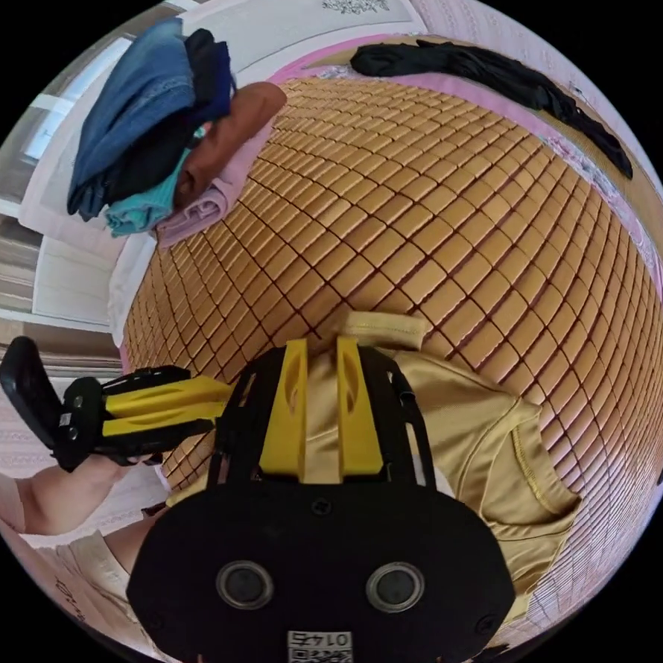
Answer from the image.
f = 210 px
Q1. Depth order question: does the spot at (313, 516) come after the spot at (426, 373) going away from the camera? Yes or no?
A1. no

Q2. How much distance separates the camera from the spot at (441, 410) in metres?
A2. 0.120

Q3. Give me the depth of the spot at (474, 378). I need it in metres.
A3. 0.117

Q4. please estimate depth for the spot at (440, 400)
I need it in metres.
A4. 0.122

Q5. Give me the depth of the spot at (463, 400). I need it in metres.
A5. 0.117

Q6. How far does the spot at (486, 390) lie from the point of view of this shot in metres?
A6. 0.115

